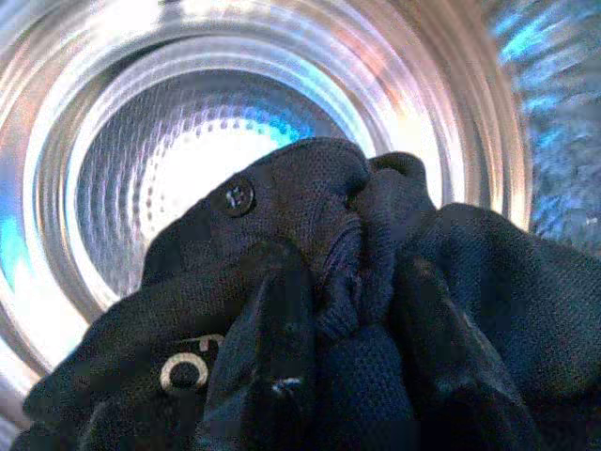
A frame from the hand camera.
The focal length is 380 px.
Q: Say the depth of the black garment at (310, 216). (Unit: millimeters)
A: About 95 mm
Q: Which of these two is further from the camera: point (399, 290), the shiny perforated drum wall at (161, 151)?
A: The shiny perforated drum wall at (161, 151)
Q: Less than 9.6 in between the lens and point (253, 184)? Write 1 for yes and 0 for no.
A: 1
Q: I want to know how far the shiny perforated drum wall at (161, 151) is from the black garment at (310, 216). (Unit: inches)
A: About 13.7 in
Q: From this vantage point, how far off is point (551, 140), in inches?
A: About 13.8 in
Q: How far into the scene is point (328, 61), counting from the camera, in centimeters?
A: About 40.7 cm
